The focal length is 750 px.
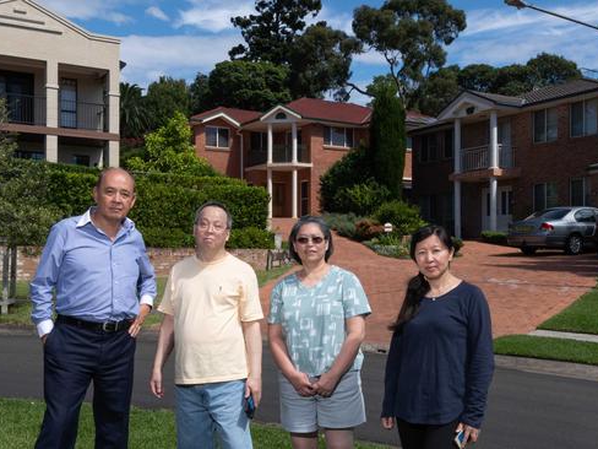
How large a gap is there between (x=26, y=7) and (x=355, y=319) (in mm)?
28288

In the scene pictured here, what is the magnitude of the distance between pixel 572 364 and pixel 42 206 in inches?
421

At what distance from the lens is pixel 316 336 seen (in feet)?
13.9

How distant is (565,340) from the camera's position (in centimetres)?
1233

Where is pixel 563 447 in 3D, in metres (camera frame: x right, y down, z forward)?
(2.30, 1.94, 6.66)

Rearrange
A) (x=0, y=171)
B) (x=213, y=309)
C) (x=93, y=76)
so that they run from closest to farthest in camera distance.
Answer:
(x=213, y=309) < (x=0, y=171) < (x=93, y=76)

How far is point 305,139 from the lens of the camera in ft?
132

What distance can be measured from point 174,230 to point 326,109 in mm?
21205

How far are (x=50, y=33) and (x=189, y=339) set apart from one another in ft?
90.9

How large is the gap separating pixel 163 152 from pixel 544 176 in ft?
56.6

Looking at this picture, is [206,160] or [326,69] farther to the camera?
[326,69]

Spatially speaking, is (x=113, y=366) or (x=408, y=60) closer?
(x=113, y=366)

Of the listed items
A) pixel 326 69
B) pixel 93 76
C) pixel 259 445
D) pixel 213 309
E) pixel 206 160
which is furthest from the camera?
pixel 326 69

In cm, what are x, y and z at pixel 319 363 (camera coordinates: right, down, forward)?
(11, 78, 422)

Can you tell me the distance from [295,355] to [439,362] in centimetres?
85

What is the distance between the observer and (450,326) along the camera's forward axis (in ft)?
12.6

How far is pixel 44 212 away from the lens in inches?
574

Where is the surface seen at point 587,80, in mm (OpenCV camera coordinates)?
(11932, -5961, 31685)

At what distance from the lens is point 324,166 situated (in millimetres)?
39962

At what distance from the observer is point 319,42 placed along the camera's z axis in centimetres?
6043

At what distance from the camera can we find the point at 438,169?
37.6 meters

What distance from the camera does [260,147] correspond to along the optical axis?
42.8m

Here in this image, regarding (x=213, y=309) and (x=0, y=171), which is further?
(x=0, y=171)
